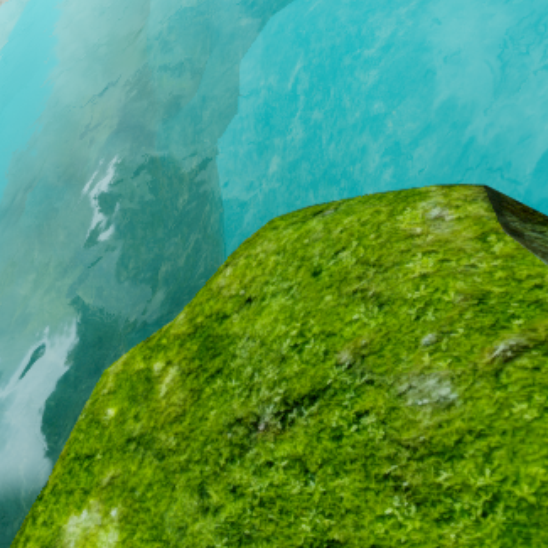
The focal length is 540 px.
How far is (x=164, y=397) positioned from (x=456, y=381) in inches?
31.6

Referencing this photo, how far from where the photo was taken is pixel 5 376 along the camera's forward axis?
21.3 meters

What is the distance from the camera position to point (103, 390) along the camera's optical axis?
165 cm

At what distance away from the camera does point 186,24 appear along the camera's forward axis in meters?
22.2

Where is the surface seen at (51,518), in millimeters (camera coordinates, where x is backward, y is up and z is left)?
(-1501, -749, 684)

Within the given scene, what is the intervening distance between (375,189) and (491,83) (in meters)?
1.83

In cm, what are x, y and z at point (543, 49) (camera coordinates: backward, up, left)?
(-689, 239, -297)

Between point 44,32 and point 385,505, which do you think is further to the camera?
point 44,32

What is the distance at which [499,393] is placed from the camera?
92 centimetres

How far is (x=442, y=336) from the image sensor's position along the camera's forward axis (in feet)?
3.37

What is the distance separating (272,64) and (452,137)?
4480mm

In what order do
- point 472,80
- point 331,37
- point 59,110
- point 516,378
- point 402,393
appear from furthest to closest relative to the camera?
1. point 59,110
2. point 331,37
3. point 472,80
4. point 402,393
5. point 516,378

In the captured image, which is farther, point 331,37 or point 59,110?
point 59,110

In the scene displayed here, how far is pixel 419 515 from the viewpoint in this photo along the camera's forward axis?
2.99 feet

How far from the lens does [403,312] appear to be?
1.10 metres

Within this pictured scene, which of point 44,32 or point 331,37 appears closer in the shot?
point 331,37

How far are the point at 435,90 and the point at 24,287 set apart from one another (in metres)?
21.2

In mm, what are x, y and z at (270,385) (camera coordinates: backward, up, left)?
(-1226, -263, 9)

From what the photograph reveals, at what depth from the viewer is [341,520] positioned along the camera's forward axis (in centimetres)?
99

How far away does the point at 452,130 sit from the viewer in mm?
7482

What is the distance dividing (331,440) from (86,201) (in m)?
24.2

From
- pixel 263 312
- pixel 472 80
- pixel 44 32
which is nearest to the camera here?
pixel 263 312

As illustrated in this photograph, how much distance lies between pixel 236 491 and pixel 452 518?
47 cm
